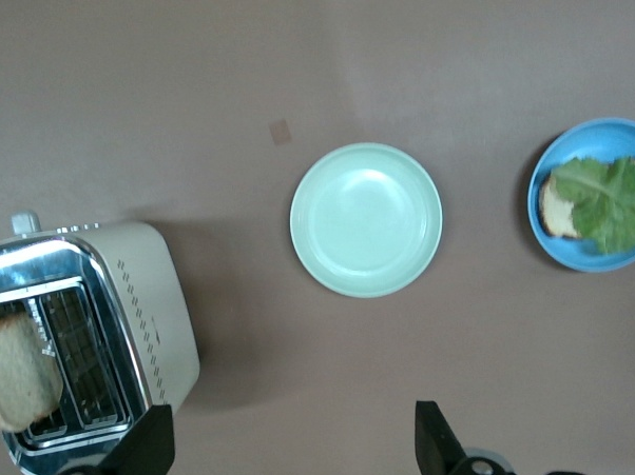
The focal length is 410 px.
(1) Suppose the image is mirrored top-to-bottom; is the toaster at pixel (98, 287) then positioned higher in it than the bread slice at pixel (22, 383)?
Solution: no
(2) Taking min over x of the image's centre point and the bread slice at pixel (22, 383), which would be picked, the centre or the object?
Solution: the object
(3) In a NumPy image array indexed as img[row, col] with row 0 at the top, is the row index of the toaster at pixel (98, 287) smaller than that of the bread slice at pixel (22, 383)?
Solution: yes
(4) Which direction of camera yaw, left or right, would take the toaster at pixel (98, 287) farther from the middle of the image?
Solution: right
